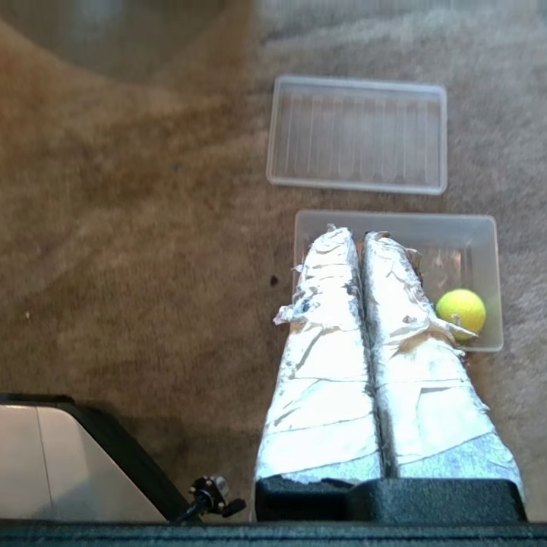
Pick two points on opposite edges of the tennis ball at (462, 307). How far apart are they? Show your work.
Physical size ≈ 6.1 cm
Edge pixels: (440, 298), (485, 317)
Size in pixels = √((485 - 440)² + (317 - 298)²) = 49 px
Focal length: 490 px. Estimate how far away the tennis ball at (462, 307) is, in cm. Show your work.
Distance = focal length · physical size / size in pixels = 490 · 6.1 / 49 = 61.0 cm
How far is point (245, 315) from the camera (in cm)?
69.7
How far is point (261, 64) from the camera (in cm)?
79.8
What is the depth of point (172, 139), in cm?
76.4
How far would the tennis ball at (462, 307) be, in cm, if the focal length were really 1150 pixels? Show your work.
Distance = focal length · physical size / size in pixels = 1150 · 6.1 / 49 = 143.2 cm
